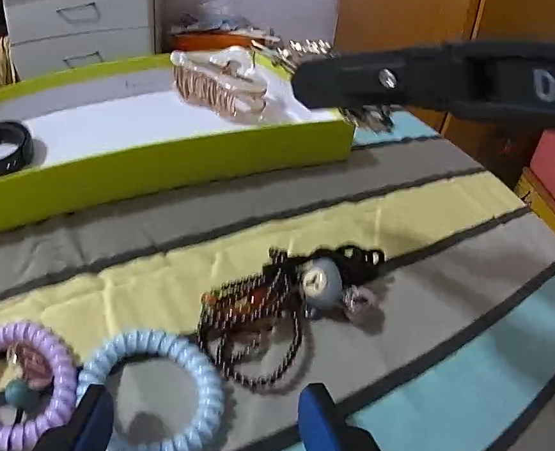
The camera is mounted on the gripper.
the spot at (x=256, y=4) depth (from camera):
127.8 cm
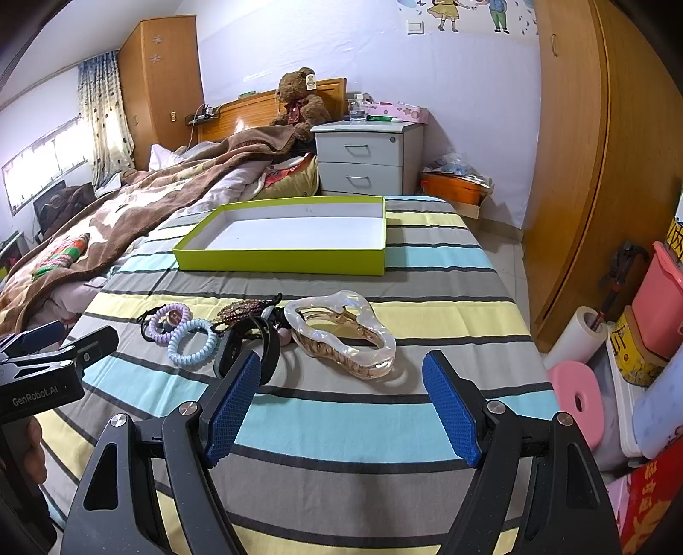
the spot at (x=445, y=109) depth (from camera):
104.9 cm
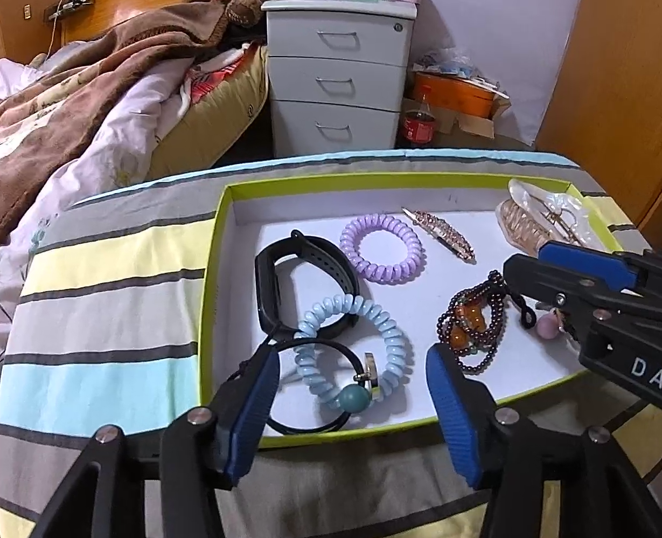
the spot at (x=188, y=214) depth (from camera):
22.8 cm
